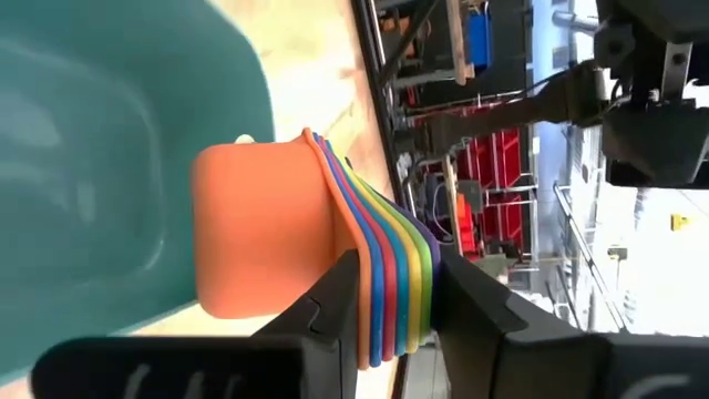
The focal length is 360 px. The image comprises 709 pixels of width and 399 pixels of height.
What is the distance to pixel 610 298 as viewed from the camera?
13.490 ft

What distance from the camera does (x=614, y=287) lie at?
409.2cm

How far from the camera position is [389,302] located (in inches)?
3.46

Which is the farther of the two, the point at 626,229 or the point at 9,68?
the point at 626,229

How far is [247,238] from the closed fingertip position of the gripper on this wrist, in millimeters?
47

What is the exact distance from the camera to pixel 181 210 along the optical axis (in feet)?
0.791

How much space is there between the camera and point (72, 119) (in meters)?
0.185

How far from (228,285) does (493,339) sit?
0.087 metres

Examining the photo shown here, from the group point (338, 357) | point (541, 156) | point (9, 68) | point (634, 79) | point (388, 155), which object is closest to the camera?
point (338, 357)

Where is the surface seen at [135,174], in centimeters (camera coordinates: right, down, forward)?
(-13.5, -1.6, 21.8)

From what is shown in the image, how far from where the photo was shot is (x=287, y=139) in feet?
1.323

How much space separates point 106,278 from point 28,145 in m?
0.076

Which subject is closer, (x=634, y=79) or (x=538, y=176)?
(x=634, y=79)

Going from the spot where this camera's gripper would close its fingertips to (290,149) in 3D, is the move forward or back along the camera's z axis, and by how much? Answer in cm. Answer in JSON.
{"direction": "forward", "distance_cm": 2.2}

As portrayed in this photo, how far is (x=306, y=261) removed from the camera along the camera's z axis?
0.120 m

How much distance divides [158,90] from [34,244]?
11.1 centimetres

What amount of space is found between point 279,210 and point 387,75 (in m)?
0.626

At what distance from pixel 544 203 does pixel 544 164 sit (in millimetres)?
493

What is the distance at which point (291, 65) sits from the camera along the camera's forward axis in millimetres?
429

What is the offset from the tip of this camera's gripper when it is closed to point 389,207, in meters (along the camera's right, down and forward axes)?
(0.000, -0.016, 0.005)

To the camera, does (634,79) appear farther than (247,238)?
Yes

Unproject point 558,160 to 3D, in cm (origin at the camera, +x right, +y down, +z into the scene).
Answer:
(251.8, -50.5, 440.9)

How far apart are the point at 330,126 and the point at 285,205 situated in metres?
0.429

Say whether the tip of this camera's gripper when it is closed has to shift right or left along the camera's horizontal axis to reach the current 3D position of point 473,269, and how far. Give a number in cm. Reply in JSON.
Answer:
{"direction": "right", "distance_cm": 1.7}

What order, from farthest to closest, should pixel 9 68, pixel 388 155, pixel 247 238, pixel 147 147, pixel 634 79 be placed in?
pixel 388 155 → pixel 147 147 → pixel 634 79 → pixel 9 68 → pixel 247 238

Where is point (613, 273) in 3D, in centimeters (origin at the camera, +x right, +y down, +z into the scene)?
(296.5, 83.2, 408.2)

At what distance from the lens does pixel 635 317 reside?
3.879 m
